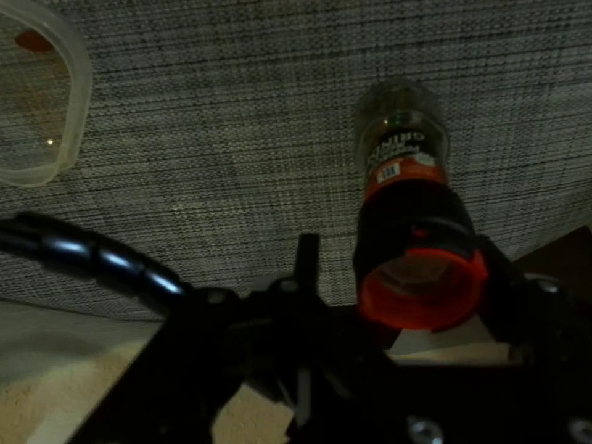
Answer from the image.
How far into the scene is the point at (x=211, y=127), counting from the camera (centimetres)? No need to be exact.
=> 24 cm.
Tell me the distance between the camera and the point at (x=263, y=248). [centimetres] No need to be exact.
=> 30 cm.
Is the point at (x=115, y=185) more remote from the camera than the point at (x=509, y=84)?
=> Yes.
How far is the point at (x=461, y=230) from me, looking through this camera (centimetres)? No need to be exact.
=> 13 cm.
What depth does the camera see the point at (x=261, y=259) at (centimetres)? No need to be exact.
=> 30 cm.
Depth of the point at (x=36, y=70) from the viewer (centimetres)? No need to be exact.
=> 22 cm.
